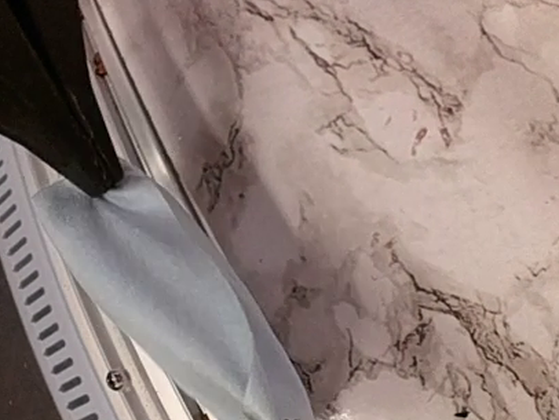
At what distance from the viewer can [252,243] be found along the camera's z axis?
0.204m

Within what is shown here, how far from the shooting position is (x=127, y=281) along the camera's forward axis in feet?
0.427

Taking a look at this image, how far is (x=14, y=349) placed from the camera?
0.791 ft

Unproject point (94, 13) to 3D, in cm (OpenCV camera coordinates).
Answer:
(-11.0, -11.7, 25.1)

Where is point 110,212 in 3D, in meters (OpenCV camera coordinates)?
(-0.053, 0.001, 0.144)

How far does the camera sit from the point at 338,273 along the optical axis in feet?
0.629

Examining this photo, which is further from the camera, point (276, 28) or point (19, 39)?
point (276, 28)

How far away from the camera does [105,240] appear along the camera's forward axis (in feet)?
0.455

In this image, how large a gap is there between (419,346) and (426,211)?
54 millimetres

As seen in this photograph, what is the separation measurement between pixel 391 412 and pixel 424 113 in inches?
4.86

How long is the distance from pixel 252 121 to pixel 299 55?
1.46 inches

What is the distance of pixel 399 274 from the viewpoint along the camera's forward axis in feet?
0.605

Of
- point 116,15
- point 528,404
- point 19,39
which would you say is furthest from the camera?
point 116,15

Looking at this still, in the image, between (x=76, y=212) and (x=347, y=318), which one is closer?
(x=76, y=212)

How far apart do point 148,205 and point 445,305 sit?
11.8 centimetres

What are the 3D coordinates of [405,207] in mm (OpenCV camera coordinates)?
(51, -1, 187)

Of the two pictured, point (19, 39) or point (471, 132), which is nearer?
point (19, 39)

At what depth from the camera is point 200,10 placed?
228 mm

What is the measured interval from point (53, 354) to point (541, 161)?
0.257 meters

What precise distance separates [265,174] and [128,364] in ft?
0.373

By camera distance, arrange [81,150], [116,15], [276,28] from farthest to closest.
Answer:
[116,15] → [276,28] → [81,150]

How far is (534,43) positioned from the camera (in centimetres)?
17.8

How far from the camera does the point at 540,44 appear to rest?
0.177 m
